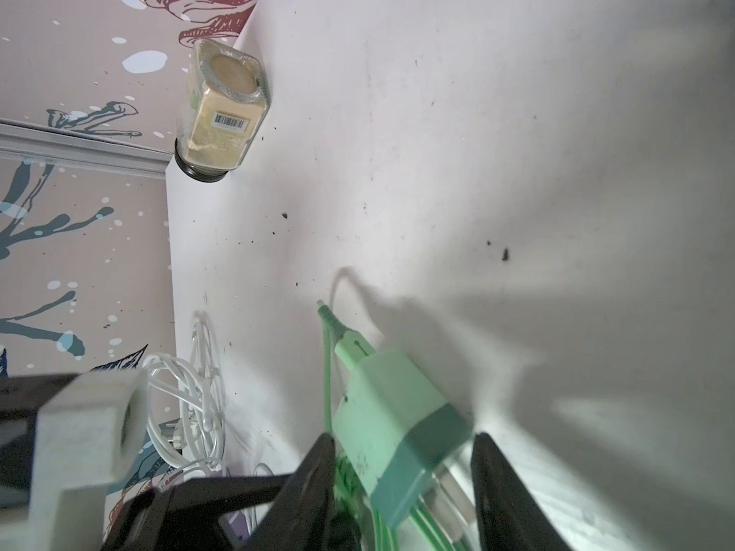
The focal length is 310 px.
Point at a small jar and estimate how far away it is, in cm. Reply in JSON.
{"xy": [223, 113], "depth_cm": 21.6}
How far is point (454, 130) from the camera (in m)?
0.113
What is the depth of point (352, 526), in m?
0.143
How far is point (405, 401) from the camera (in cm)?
11.2
